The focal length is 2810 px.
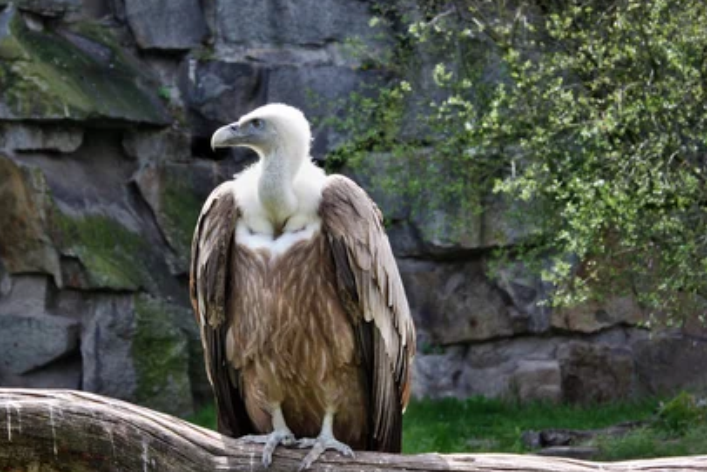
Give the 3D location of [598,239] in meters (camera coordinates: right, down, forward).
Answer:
(1.39, 0.02, 15.97)

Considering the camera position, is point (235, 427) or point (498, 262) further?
point (498, 262)

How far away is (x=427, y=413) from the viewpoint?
18.7 meters

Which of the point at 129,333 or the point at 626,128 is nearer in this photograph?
the point at 626,128

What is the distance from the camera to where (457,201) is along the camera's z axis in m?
18.9

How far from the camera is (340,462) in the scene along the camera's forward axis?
714 cm

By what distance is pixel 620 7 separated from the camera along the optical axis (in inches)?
611

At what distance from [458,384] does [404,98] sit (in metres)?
2.19

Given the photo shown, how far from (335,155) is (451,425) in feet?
7.09

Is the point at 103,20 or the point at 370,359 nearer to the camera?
the point at 370,359

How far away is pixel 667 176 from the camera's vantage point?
14.7 metres

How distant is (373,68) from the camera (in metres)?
19.6

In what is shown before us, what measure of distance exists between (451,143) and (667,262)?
88.8 inches

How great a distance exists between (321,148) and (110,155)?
5.41 feet

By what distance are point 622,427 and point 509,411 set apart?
167cm

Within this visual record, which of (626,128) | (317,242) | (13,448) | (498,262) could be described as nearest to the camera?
(13,448)

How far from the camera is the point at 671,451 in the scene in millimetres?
15523

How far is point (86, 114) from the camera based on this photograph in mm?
18923

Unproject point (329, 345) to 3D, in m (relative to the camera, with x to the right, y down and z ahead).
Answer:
(-0.07, 0.33, 8.34)

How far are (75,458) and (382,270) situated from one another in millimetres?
1665

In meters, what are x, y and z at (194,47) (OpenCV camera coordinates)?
(-1.15, -1.36, 20.27)

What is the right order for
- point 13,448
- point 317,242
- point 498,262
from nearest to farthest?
point 13,448
point 317,242
point 498,262

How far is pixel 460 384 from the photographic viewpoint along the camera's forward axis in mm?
20068
